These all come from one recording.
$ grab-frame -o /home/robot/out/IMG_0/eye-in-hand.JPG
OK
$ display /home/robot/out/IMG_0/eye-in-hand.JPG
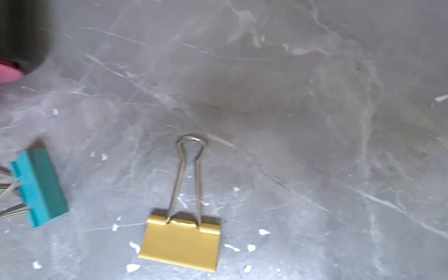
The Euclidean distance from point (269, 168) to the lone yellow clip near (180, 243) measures 7.5cm.
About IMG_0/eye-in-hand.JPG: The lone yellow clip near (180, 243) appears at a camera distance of 18.4cm.
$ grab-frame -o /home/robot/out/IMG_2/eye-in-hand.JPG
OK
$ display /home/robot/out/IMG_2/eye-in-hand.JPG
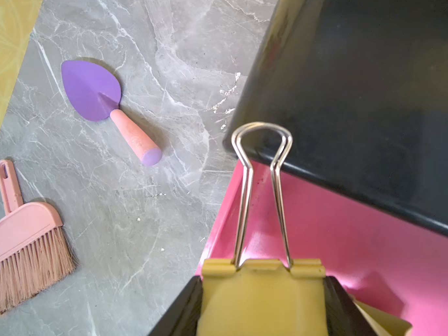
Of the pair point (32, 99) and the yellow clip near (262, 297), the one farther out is point (32, 99).
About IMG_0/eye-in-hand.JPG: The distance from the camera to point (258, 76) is 19.4cm.
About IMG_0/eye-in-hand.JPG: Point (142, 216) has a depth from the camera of 19.7cm.
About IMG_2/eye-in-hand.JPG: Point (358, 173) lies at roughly 7.3cm from the camera.
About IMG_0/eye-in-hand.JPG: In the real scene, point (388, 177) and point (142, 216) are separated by 16.0cm, point to point.
